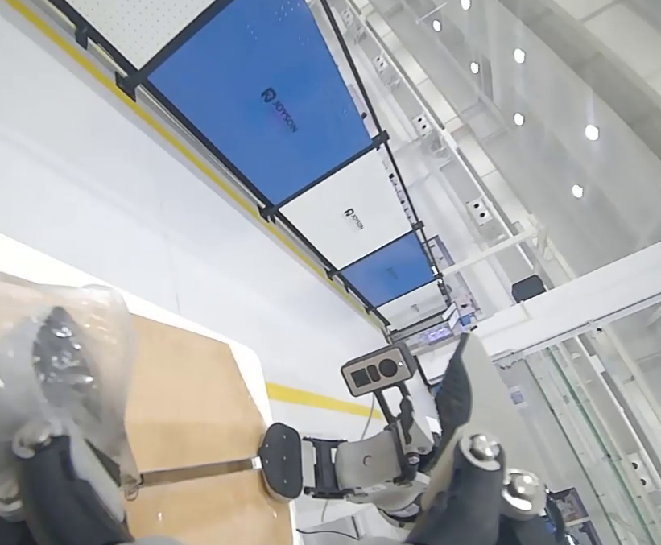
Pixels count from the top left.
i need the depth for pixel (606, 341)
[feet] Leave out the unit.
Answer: 23.6
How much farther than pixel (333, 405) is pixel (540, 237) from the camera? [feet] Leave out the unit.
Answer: 14.9
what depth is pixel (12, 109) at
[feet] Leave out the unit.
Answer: 4.2
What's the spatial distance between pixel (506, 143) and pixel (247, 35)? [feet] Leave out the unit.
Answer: 23.1
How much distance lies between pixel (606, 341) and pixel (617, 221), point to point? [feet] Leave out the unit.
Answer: 6.8
